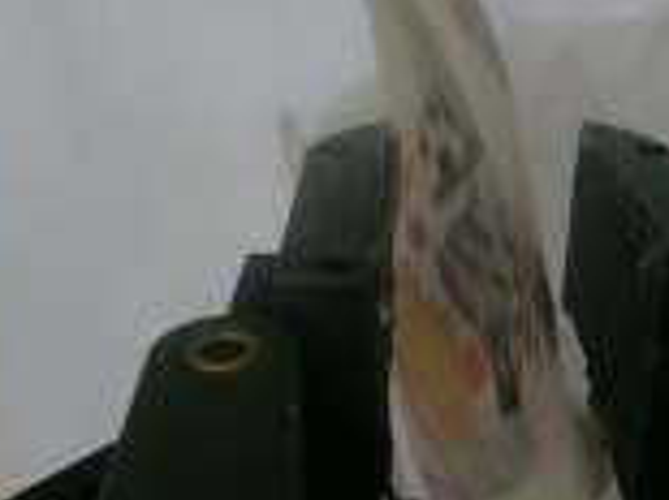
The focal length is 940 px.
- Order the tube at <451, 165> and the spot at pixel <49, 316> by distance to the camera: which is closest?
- the tube at <451, 165>
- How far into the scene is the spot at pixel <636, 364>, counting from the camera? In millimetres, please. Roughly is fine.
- 81 millimetres
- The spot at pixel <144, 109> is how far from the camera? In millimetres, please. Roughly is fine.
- 276 millimetres
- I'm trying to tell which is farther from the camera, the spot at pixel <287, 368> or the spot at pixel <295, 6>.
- the spot at pixel <295, 6>
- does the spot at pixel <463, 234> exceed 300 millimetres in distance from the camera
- no
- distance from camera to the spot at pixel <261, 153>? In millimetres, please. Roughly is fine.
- 271 millimetres
